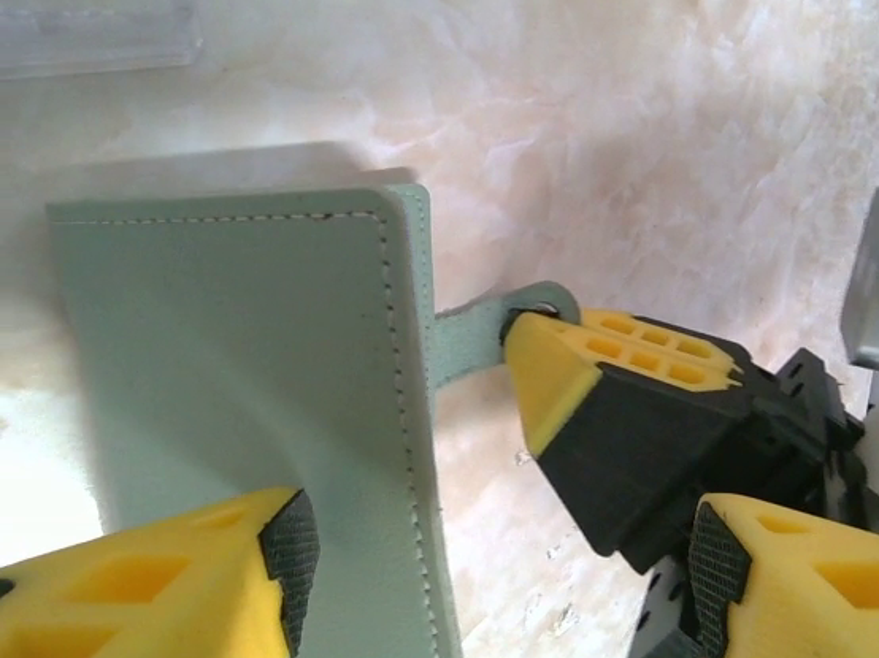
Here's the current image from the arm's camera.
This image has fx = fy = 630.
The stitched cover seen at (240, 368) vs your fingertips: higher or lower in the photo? higher
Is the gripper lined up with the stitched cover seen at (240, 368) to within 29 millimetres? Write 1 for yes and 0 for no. 0
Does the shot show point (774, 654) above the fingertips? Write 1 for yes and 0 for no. 0
